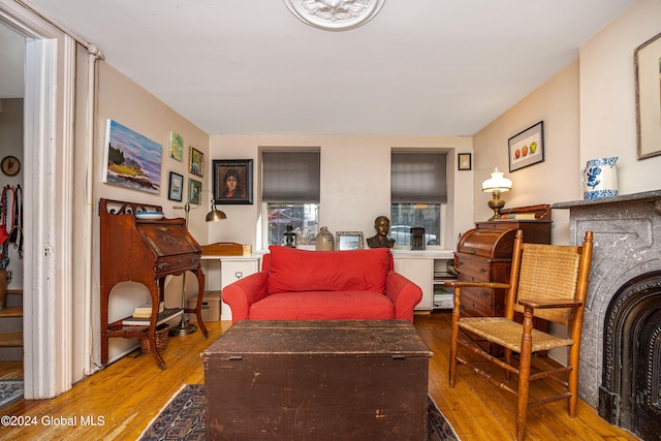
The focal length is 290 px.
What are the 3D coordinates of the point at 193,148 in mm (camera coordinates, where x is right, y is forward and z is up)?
(-1807, 3861, 954)

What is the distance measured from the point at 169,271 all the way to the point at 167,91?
1.81 metres

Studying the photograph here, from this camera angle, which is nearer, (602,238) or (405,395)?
(405,395)

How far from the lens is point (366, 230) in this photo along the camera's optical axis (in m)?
4.37

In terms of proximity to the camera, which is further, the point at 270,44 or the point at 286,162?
the point at 286,162

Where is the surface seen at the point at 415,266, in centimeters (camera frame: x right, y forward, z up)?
(113, 388, -62)

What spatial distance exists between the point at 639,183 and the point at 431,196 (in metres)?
2.79

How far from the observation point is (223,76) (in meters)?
2.66

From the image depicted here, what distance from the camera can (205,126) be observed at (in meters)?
4.00

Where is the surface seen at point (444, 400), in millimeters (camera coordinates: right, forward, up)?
(766, 1962, -1205)

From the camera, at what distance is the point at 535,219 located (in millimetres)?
2631

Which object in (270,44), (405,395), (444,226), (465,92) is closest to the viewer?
(405,395)

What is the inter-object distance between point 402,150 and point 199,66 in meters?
3.01

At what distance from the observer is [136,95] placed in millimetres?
2793

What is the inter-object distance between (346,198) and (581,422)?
130 inches

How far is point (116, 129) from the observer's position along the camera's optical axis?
2.50 m

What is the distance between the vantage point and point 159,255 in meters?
2.38

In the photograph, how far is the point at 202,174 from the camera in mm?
4148

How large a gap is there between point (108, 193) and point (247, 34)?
1.74 m

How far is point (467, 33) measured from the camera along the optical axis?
6.63ft

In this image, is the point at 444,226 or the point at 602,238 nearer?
the point at 602,238

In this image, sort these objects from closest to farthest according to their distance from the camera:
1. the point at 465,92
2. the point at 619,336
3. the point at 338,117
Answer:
1. the point at 619,336
2. the point at 465,92
3. the point at 338,117

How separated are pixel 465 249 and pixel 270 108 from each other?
2.65 m
